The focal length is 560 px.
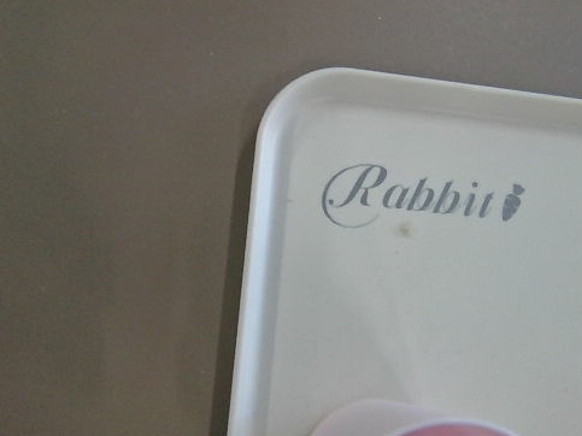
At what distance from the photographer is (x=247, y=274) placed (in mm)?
218

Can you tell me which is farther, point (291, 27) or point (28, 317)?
point (291, 27)

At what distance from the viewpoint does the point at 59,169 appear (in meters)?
0.222

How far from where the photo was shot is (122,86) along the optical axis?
0.752 feet

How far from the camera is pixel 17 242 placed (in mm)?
217

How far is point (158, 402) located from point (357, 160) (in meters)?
0.125

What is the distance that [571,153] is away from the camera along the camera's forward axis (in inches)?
9.66

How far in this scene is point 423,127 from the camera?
9.42 inches

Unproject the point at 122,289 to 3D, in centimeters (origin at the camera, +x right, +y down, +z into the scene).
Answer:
(-6.5, 2.8, 21.9)

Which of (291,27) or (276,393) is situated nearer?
(276,393)

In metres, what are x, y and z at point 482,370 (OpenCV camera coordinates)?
(0.079, 0.063, 0.229)

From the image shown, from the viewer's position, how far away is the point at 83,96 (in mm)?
227

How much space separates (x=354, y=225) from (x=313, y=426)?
82mm

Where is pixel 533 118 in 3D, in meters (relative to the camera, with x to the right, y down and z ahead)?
(0.106, -0.044, 0.244)

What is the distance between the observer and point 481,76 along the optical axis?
0.810 ft

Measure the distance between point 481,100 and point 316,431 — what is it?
0.505 ft

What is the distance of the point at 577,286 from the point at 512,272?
0.099 feet

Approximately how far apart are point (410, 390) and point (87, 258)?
13.8 cm

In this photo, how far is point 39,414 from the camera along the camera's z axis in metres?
0.210

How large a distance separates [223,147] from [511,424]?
165 mm
